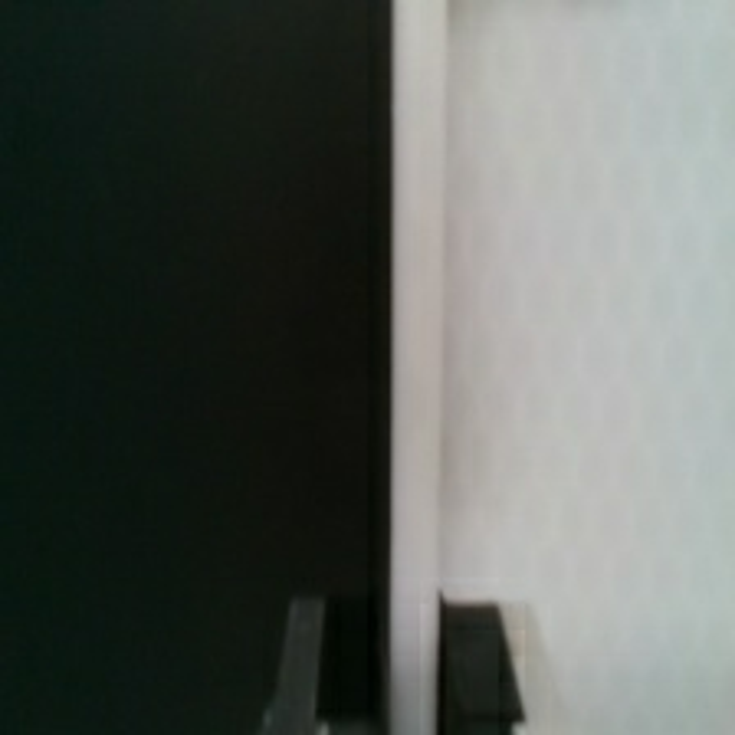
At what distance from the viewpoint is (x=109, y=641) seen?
11.1 cm

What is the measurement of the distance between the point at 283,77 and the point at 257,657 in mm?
66

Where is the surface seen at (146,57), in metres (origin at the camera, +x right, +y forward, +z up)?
(-0.043, 0.098, 0.032)

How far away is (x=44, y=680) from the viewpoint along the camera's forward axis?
112mm

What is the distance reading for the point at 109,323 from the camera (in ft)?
0.34

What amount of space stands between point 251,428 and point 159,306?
22 millimetres

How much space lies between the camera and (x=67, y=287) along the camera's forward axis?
10.3 centimetres

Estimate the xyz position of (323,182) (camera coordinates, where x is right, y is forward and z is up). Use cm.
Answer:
(-0.9, 9.8, 1.9)

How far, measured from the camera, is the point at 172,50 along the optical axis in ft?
0.32

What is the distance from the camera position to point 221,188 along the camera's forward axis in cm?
9.9

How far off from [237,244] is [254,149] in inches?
0.42

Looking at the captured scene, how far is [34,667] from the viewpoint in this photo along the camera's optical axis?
0.368 feet

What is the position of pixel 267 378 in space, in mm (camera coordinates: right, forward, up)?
(-21, 102, -2)

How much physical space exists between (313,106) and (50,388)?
63 millimetres

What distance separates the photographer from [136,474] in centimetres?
10.7

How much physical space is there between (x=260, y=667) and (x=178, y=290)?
47 mm

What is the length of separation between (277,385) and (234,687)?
38mm

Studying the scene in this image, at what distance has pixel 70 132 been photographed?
0.10 m
